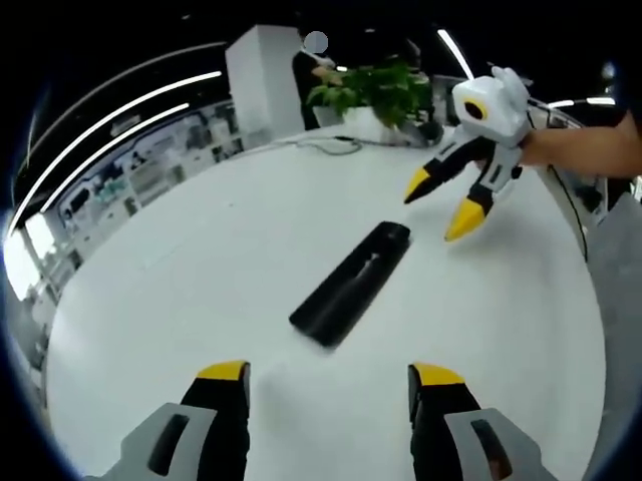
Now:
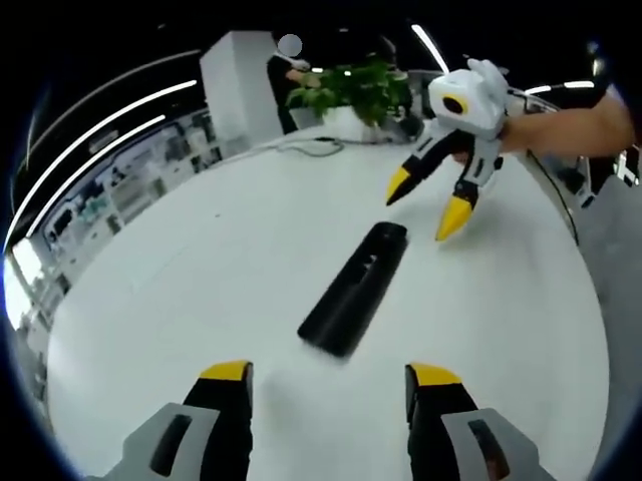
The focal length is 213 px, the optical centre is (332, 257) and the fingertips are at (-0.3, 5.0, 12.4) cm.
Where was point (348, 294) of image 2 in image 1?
[344, 287]
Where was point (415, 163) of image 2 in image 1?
[436, 166]
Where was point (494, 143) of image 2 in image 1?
[514, 151]
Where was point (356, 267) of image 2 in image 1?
[355, 263]
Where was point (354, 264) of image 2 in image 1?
[353, 260]
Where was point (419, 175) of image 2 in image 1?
[440, 178]
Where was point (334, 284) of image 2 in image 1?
[331, 276]
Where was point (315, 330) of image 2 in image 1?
[307, 319]
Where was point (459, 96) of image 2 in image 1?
[480, 101]
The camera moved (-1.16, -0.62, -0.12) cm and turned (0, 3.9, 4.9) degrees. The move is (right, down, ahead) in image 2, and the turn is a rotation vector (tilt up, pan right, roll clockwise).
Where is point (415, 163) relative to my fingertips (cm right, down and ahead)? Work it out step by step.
Same point in image 1: (436, 166)
Lens distortion: too large to triangulate
Estimated depth ≈ 21.9 cm
Right of the camera ≈ 9.8 cm
Down from the camera ≈ -11.0 cm
Offset = (right, down, depth) - fingertips = (9.8, -11.0, 21.9) - (-0.3, 5.0, 12.4) = (10.1, -16.0, 9.5) cm
Between the fingers? no
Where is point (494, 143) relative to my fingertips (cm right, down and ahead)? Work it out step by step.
Same point in image 1: (514, 151)
Lens distortion: too large to triangulate
Estimated depth ≈ 15.4 cm
Right of the camera ≈ 17.4 cm
Down from the camera ≈ -12.2 cm
Offset = (right, down, depth) - fingertips = (17.4, -12.2, 15.4) - (-0.3, 5.0, 12.4) = (17.7, -17.2, 3.0) cm
Between the fingers? no
